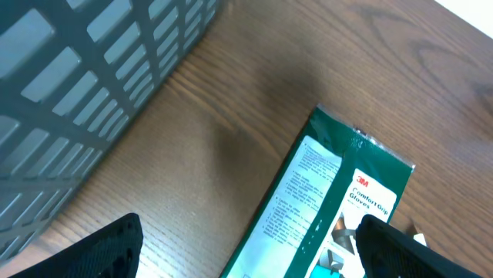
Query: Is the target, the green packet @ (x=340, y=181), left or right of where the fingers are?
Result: I'd say right.
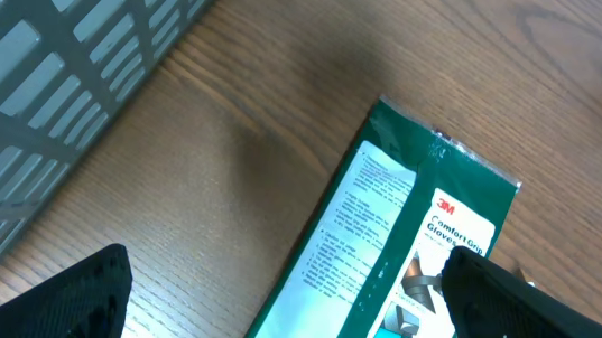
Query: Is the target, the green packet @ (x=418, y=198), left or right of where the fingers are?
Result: I'd say right.
